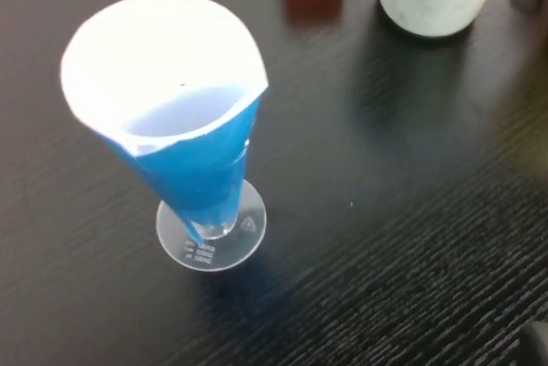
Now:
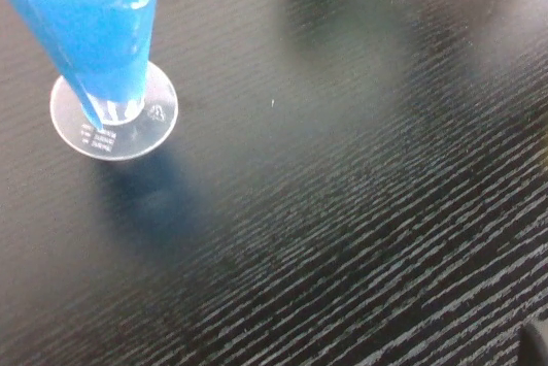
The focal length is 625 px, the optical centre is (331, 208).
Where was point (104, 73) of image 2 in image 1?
[207, 209]
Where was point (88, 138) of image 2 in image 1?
[190, 253]
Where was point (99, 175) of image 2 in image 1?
[201, 287]
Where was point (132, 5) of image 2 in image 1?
[233, 162]
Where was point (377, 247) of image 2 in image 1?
[460, 342]
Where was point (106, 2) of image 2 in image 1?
[213, 166]
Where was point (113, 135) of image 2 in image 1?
[212, 249]
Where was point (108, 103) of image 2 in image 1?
[209, 226]
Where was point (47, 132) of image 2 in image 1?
[155, 250]
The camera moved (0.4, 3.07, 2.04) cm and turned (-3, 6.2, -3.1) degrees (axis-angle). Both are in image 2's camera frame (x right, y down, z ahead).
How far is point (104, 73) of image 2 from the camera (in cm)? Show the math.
Match in image 1: (207, 209)
Lens distortion: small
Corrected for the turn = (207, 209) rotated by (3, -6.2, 3.1) degrees = (136, 167)
Disparity in y = 167 - 73 = 94 px
Pixels from centre = 167 - 208 = -41 px
Depth = (focal length × move down - pixels from centre × move ahead) / disparity = (625 × 3.07 - (-41) × 2.04) / 94 = (1918.75 - (-83.64)) / 94 = 2002.39 / 94 = 21.3 cm
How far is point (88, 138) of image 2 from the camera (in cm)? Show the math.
Match in image 1: (190, 253)
Lens distortion: small
Corrected for the turn = (190, 253) rotated by (3, -6.2, 3.1) degrees = (116, 211)
Disparity in y = 211 - 138 = 73 px
Pixels from centre = 211 - 208 = 3 px
Depth = (focal length × move down - pixels from centre × move ahead) / disparity = (625 × 3.07 - 3 × 2.04) / 73 = (1918.75 - 6.12) / 73 = 1912.63 / 73 = 26.2 cm
